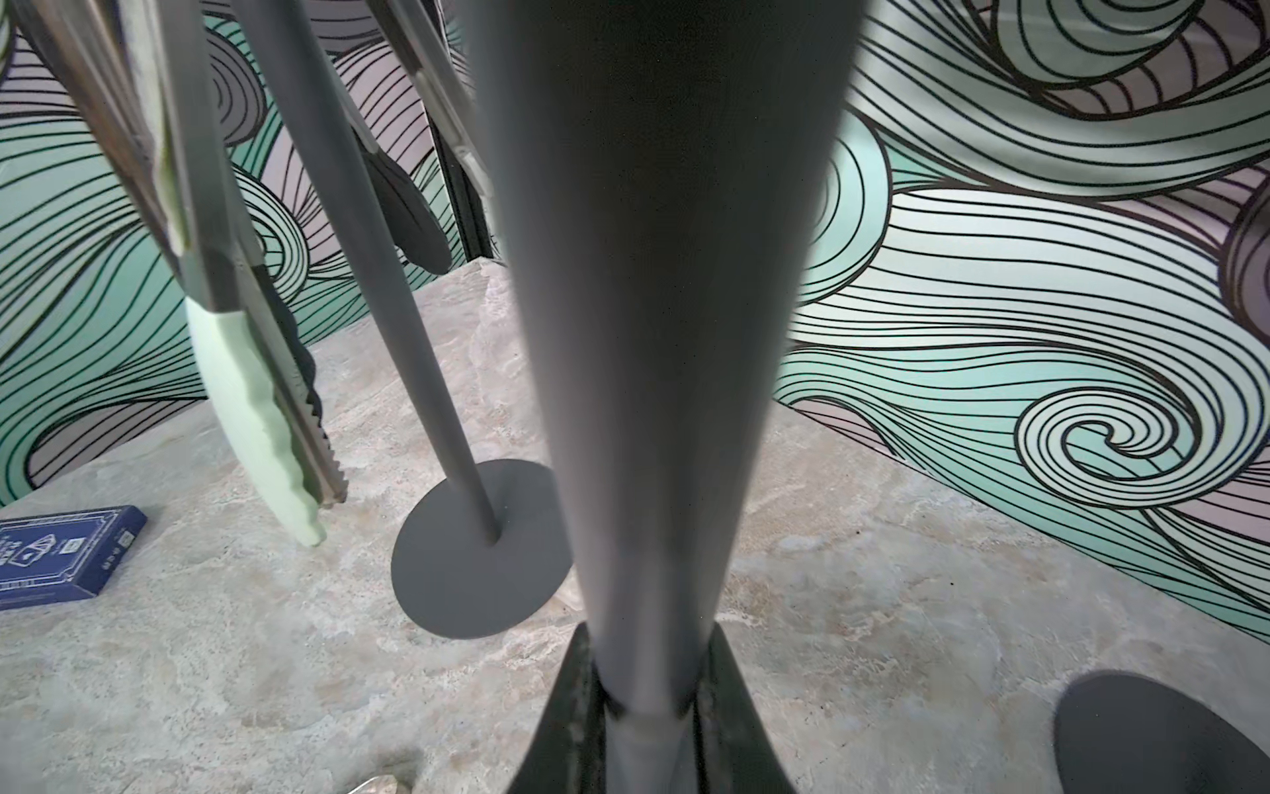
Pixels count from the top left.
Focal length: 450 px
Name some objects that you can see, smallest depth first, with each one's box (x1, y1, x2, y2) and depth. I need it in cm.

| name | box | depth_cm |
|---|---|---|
| green tipped tongs | [15, 0, 347, 545] | 10.2 |
| dark gray round base | [391, 459, 572, 639] | 32.4 |

